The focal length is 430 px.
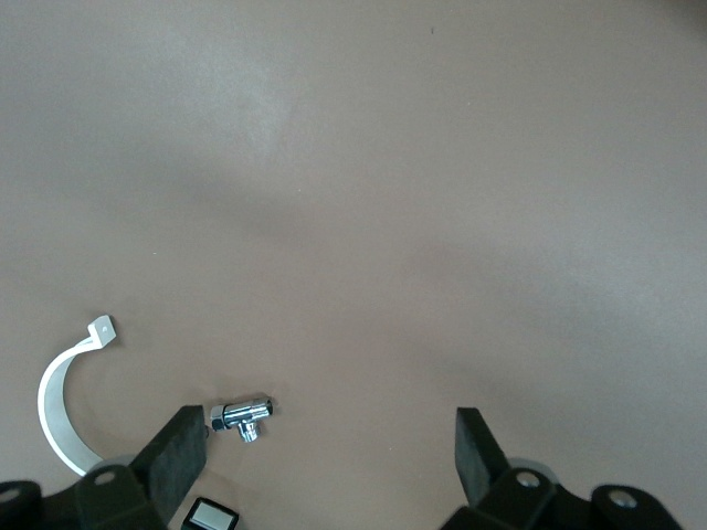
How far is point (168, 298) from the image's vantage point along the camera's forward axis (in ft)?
1.369

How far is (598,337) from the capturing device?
389 mm

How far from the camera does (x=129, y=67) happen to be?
378 millimetres

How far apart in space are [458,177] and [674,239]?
0.193 m

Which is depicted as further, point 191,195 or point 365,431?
point 365,431

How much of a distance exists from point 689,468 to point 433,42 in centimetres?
45.9

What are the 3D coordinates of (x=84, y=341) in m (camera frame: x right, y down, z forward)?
(-0.267, 0.071, 0.417)

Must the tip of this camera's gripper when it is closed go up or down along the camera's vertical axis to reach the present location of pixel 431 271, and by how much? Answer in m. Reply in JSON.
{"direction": "up", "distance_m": 0.061}

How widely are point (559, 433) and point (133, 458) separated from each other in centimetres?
40.4

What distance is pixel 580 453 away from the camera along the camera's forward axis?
1.351ft

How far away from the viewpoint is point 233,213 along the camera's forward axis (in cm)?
39.6

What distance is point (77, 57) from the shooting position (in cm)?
38.0

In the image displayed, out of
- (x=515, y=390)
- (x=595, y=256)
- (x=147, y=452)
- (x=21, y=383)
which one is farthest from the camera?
(x=21, y=383)

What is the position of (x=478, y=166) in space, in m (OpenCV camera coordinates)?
(0.105, -0.089, 0.369)

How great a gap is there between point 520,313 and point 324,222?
198 mm

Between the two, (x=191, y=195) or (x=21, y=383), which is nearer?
(x=191, y=195)

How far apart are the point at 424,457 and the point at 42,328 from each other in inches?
16.19

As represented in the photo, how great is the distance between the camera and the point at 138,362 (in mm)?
434

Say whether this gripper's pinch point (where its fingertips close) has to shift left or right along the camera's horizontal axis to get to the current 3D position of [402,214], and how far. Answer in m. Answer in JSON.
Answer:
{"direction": "right", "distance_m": 0.051}

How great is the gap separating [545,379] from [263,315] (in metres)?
0.273

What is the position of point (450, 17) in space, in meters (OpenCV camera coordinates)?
(0.076, -0.207, 0.349)

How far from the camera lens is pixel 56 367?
1.381 feet

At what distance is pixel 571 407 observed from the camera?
404mm

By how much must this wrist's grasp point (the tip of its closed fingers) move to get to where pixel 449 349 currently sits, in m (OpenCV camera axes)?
(0.097, 0.013, 0.238)

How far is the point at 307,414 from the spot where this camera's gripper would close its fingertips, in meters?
0.279

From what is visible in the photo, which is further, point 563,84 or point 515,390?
point 515,390

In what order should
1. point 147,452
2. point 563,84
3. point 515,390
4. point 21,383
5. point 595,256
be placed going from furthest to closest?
point 21,383 → point 515,390 → point 595,256 → point 563,84 → point 147,452
